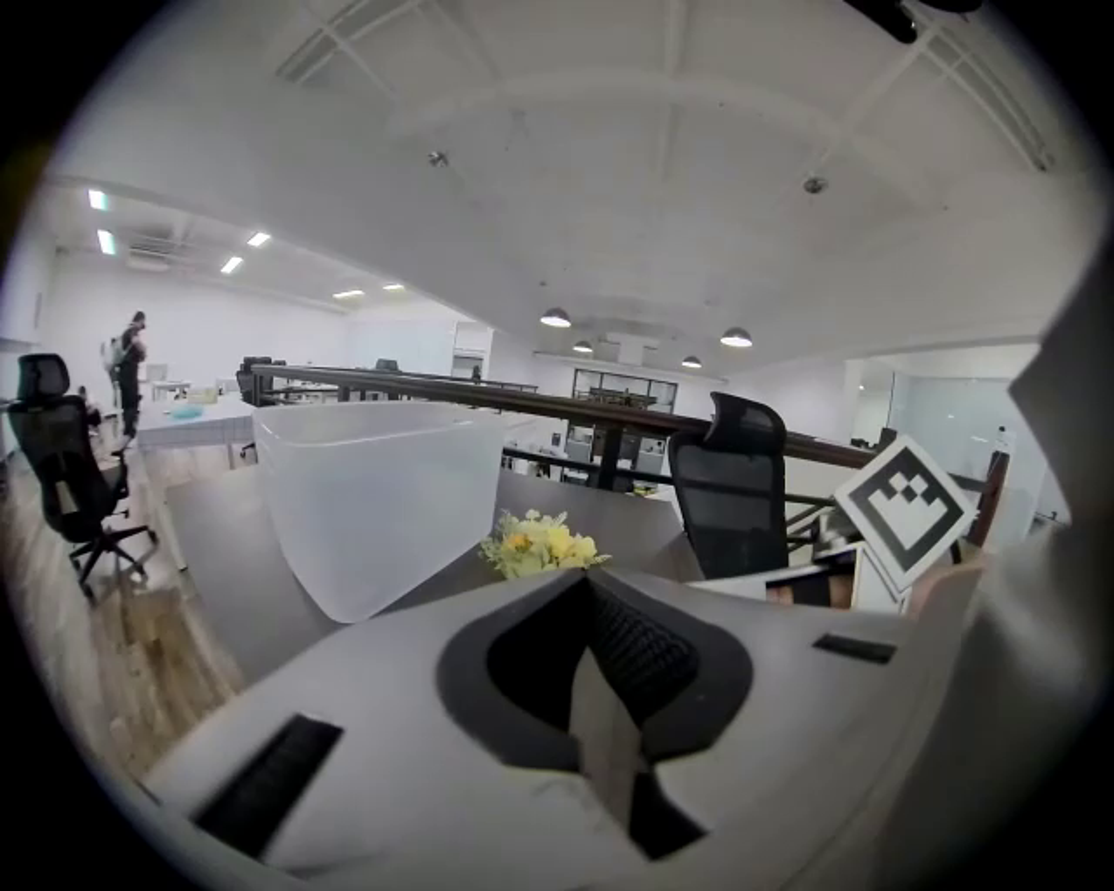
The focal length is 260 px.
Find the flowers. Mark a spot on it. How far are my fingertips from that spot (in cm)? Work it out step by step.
Where the fingertips would meet: pixel (593, 560), depth ≈ 11.0 cm
Flowers: pixel (542, 545), depth ≈ 35.3 cm
Ahead = object depth − fingertip depth = 35.3 − 11.0 = 24.3 cm
Right of the fingertips ≈ -5.6 cm
Down from the fingertips ≈ 9.6 cm
Straight-line distance = √(ahead² + right² + down²) = √(24.3² + (-5.6)² + 9.6²) = 26.7 cm
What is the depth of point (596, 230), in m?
3.198
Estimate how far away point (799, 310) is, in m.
3.150
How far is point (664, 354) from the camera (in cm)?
647.4
